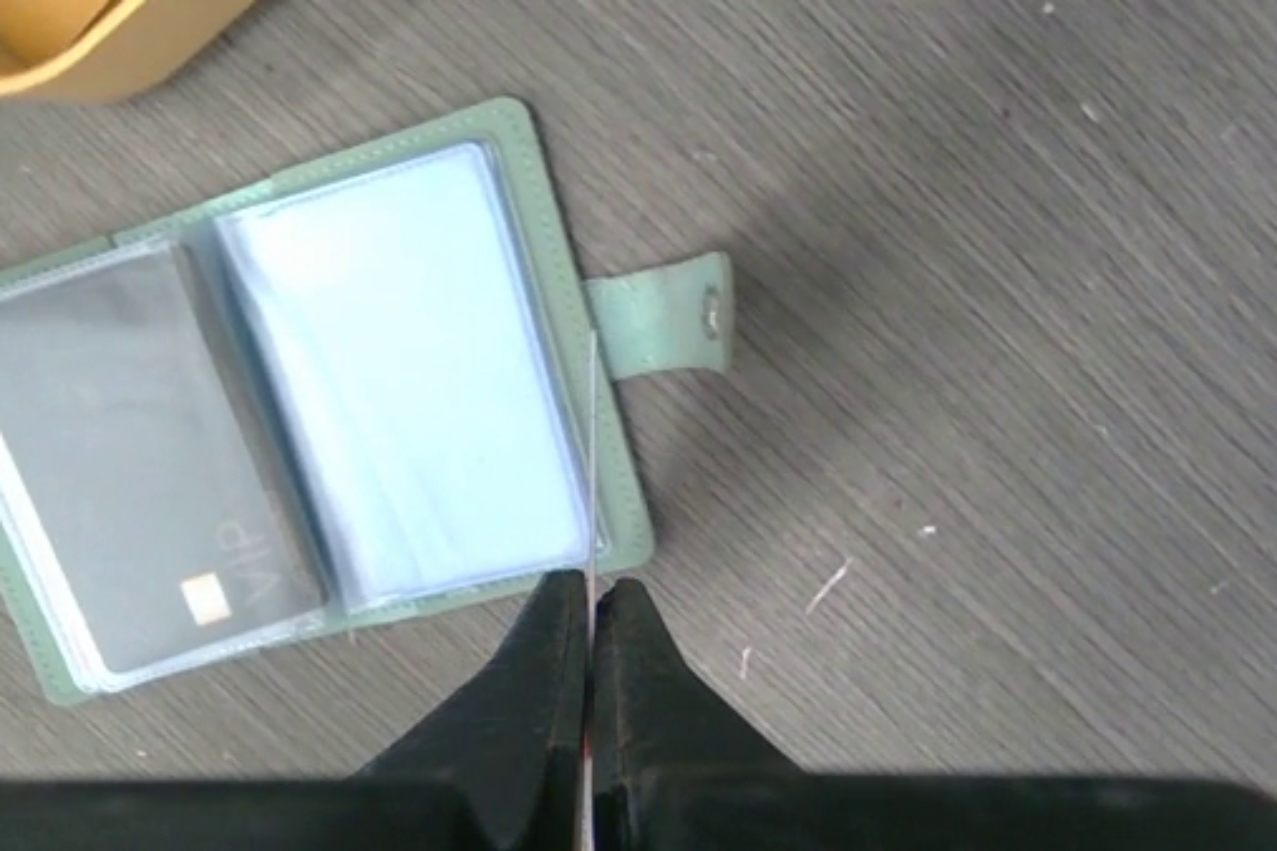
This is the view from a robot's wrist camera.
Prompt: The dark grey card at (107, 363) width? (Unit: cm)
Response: 5.4 centimeters

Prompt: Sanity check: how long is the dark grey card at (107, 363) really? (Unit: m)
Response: 0.085 meters

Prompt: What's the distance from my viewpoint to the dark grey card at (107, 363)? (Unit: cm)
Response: 23.3 centimeters

